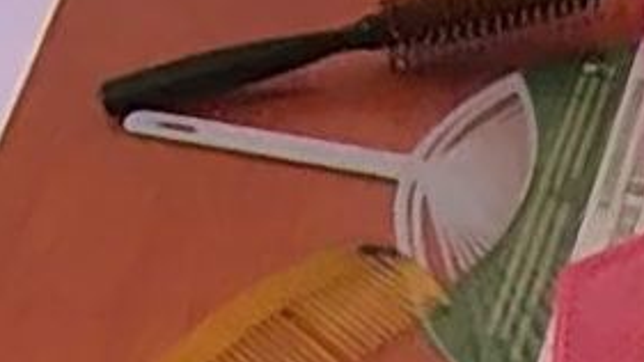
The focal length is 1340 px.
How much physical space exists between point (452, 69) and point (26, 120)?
0.597 feet

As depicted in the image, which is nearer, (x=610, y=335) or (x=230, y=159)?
(x=610, y=335)

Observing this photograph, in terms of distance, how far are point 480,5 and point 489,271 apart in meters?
0.13

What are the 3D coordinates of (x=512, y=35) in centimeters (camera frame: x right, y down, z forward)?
(8.0, -6.1, 56.0)

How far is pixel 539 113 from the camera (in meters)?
0.55

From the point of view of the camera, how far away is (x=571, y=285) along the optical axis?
18.43 inches

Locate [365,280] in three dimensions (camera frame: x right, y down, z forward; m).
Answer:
(0.015, 0.035, 0.475)

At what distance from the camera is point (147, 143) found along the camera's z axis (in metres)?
0.55

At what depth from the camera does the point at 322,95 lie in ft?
1.89

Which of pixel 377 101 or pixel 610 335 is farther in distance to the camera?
pixel 377 101

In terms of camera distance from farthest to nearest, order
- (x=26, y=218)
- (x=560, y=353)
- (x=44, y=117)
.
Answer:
(x=44, y=117)
(x=26, y=218)
(x=560, y=353)

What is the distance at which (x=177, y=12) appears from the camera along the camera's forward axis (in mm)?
640

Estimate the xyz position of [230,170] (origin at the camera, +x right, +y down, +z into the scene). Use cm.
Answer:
(-3.6, -0.4, 54.0)

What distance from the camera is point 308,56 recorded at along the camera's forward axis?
0.57m

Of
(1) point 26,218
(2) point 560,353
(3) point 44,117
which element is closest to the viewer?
(2) point 560,353

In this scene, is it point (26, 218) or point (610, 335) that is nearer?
point (610, 335)

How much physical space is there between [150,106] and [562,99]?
16.9 centimetres

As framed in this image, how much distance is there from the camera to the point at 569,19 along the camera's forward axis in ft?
1.85

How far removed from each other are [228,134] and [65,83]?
0.09m

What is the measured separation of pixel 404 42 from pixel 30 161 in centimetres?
16.0

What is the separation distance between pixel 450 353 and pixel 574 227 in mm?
76

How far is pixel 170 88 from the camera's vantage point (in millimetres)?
552

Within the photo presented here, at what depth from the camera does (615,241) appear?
483mm
